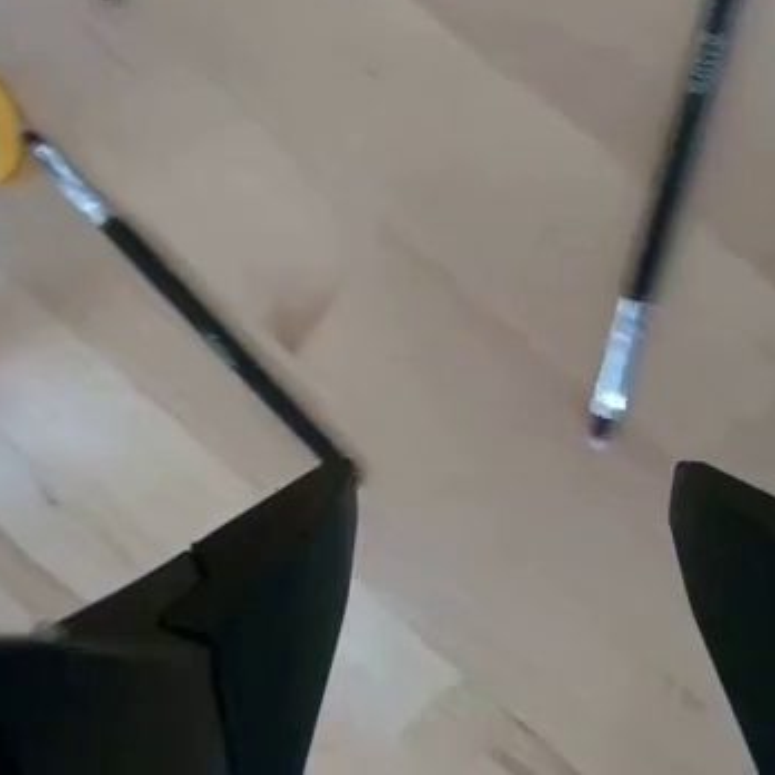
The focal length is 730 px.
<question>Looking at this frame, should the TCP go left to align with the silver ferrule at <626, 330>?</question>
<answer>No.</answer>
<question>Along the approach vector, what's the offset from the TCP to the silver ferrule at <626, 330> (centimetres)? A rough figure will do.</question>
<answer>Around 7 centimetres.</answer>
